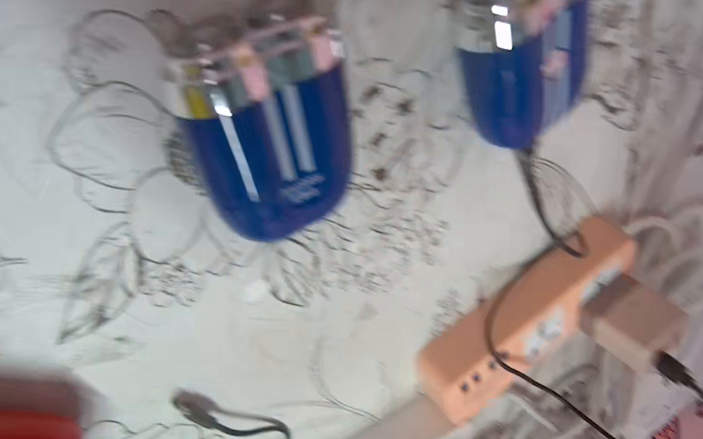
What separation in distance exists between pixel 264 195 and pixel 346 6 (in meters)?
0.07

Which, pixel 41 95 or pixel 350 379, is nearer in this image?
pixel 41 95

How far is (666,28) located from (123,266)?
1.006ft

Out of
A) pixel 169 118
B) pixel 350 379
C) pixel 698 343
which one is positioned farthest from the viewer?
pixel 698 343

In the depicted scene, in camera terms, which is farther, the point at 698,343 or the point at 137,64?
the point at 698,343

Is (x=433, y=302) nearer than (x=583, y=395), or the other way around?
(x=433, y=302)

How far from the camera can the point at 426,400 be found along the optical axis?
0.32 metres

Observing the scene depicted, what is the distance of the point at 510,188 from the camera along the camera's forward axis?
0.27 metres

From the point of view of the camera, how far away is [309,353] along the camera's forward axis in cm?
24.5

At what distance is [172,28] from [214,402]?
0.527 feet

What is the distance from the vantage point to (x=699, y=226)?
1.354 ft

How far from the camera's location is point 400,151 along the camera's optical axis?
21.8 centimetres

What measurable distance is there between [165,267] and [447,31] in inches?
5.73

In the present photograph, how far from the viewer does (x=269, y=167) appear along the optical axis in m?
0.15

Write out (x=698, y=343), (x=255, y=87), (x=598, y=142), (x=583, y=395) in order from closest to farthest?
(x=255, y=87) < (x=598, y=142) < (x=583, y=395) < (x=698, y=343)

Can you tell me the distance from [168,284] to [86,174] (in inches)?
2.04

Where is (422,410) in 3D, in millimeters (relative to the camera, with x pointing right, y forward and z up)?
(48, 317, -123)

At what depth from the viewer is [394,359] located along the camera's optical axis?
0.29 metres

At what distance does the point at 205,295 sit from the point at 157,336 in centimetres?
2.6

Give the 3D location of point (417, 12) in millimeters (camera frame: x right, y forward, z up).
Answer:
(25, 191, 74)

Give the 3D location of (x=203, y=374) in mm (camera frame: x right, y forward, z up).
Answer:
(-70, 215, -69)

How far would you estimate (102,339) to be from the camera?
180mm

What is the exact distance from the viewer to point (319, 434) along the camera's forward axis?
28.3 centimetres
